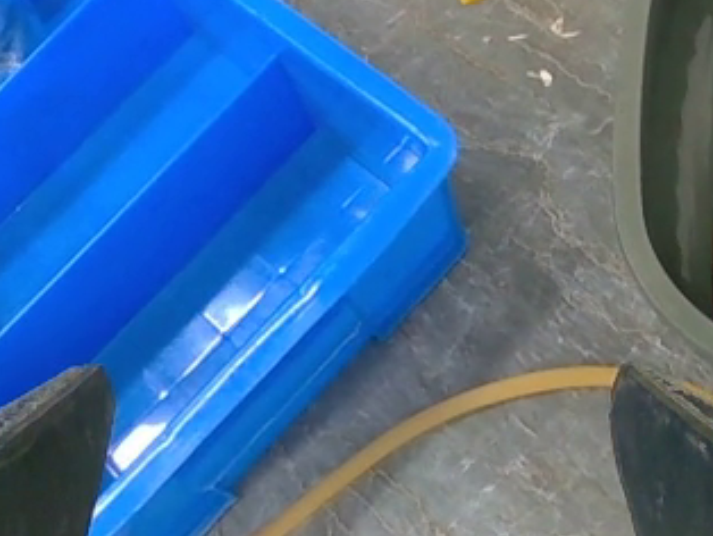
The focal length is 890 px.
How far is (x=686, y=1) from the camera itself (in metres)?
0.349

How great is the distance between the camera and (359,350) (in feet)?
1.107

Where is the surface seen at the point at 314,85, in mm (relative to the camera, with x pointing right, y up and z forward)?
(-15, 66, 322)

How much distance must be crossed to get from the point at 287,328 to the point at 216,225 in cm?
11.3

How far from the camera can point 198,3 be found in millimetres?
353

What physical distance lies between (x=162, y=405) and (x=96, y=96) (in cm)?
13.9

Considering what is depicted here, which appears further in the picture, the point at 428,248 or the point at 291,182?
the point at 291,182

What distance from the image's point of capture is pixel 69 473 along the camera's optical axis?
0.430 feet

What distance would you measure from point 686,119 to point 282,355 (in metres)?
0.187

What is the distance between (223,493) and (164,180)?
0.115 metres

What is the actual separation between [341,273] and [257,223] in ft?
0.359

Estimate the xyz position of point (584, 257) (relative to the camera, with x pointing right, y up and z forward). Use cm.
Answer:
(8.8, 0.4, 34.1)

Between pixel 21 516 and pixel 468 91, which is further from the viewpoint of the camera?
pixel 468 91

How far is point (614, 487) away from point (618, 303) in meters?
0.068

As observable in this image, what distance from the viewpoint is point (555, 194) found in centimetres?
35.2

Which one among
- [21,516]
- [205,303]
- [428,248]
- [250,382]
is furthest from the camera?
[205,303]

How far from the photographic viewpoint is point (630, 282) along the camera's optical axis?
33.4 centimetres

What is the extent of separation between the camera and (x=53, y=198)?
15.54 inches

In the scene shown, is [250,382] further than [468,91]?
No

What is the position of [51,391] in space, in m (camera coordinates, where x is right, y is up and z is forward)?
(-0.046, -0.019, 0.133)

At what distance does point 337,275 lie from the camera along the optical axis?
0.268m

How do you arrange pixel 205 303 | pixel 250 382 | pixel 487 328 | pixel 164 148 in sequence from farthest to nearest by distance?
pixel 164 148 → pixel 205 303 → pixel 487 328 → pixel 250 382

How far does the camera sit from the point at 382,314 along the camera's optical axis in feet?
1.070
